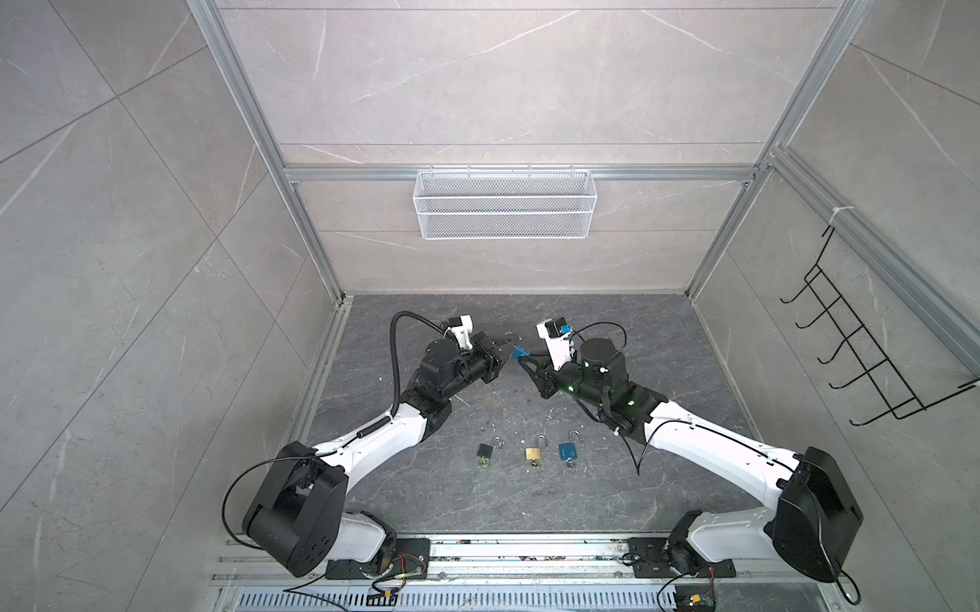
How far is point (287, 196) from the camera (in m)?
0.958
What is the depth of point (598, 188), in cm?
98.8
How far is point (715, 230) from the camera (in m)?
1.093
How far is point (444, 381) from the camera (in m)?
0.650
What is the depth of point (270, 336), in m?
0.909
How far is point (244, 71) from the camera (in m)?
0.776
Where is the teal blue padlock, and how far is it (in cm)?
(567, 450), 89.4 cm
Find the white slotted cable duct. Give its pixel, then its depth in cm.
(244, 598), 71.1 cm
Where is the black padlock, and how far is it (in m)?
(484, 451), 0.886 m
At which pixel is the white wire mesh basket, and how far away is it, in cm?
(444, 211), 95.6 cm
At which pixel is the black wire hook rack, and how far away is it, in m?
(901, 402), 0.594 m
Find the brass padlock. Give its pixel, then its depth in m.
(534, 452), 0.892 m
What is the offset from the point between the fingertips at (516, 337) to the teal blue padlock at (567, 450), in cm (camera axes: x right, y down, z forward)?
12.9, 27.4, 10.9
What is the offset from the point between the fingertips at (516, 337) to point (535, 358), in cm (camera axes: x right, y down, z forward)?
3.3, 3.8, -6.9
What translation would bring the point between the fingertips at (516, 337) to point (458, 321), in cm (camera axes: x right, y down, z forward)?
-12.1, -3.5, -1.0
